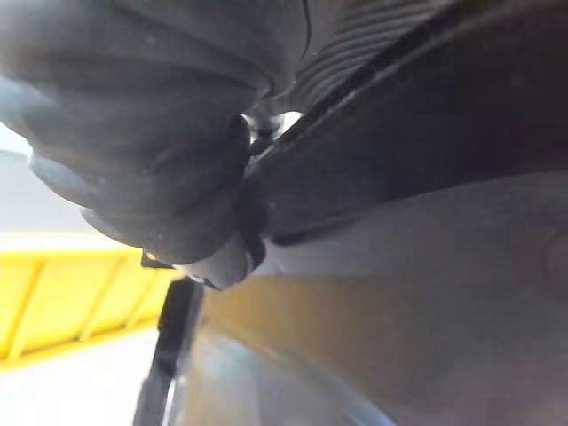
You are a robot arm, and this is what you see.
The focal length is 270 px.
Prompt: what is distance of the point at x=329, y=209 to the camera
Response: 4.0 inches

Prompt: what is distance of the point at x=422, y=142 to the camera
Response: 2.6 inches

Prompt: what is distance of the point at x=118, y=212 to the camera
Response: 3.1 inches

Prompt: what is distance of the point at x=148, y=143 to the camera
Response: 2.5 inches

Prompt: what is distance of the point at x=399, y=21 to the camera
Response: 3.1 inches

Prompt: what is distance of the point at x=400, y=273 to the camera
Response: 3.9 inches

